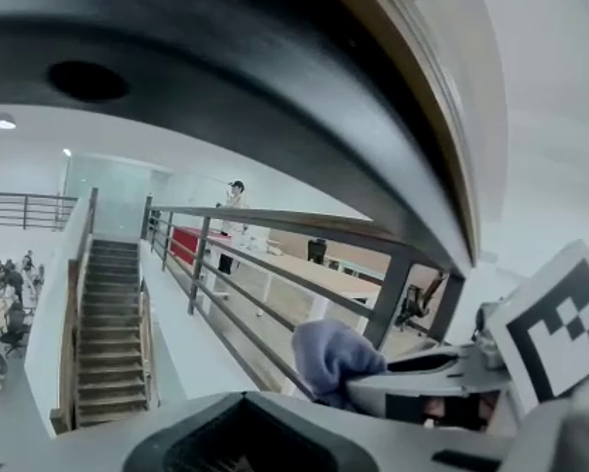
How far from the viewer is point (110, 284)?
3476mm

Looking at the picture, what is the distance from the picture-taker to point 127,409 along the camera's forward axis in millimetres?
2056

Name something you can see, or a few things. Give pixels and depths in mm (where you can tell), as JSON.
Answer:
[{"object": "cloth", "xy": [329, 354]}, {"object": "handrail", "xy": [311, 225], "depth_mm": 811}]

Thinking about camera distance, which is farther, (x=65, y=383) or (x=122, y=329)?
(x=122, y=329)

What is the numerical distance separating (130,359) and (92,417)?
4.138 ft

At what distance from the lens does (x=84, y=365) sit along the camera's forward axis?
205.4cm

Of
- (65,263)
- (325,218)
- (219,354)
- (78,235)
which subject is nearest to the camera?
(325,218)

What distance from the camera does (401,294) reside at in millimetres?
552

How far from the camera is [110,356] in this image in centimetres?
246.3

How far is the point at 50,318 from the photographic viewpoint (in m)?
1.419

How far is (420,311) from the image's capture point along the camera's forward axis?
3626mm

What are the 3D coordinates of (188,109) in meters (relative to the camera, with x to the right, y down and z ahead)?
(-0.083, -0.114, 0.164)

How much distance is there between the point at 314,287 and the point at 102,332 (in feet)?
14.254

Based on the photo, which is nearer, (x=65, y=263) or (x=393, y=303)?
(x=393, y=303)

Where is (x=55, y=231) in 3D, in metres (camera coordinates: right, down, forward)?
(-5.887, -0.542, 3.441)

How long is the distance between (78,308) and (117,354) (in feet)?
4.127

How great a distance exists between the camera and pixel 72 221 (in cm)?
263.0

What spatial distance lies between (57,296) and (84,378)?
1591 millimetres
